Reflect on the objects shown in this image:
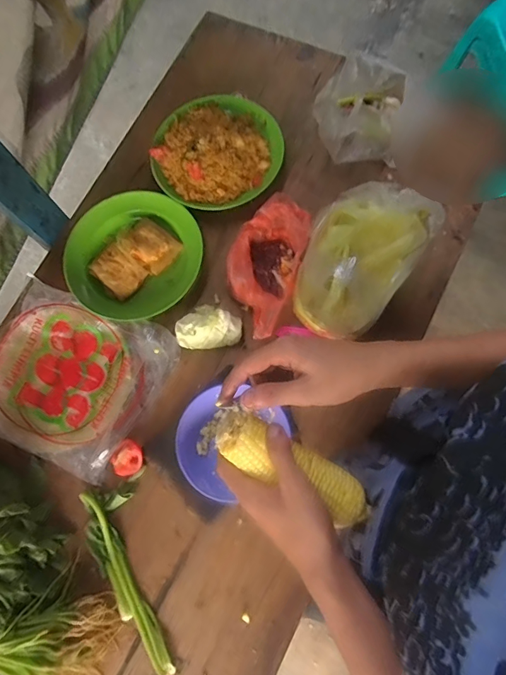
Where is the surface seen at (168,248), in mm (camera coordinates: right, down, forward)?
(-138, -146, 723)

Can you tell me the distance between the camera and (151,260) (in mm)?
717

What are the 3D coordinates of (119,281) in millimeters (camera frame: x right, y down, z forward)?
(-215, -91, 715)

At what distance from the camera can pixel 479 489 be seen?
0.907ft

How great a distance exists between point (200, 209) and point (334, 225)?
239mm

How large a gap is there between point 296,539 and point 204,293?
43.7 centimetres

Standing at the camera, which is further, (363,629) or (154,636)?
(154,636)

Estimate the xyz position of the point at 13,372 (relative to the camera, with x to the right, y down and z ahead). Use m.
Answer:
(-0.374, 0.055, 0.691)

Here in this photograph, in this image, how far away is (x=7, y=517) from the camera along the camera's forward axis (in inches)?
22.65

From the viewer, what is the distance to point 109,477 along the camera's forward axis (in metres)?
0.626

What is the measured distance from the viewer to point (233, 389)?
40.1 cm

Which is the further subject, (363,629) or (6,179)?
(6,179)

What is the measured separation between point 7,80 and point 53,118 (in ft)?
0.520

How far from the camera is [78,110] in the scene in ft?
3.408

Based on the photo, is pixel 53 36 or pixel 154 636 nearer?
pixel 154 636

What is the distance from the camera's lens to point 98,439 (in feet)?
2.119

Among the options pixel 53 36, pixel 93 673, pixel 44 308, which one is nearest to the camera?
pixel 93 673

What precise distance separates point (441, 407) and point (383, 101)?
62.5cm

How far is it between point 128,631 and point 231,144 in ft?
2.422

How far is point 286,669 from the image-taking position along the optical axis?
51.66 inches

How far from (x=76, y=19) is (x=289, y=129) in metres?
0.489

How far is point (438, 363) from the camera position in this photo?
1.220 feet

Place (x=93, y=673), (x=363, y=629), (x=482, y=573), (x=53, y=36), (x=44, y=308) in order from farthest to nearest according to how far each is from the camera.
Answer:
1. (x=53, y=36)
2. (x=44, y=308)
3. (x=93, y=673)
4. (x=363, y=629)
5. (x=482, y=573)
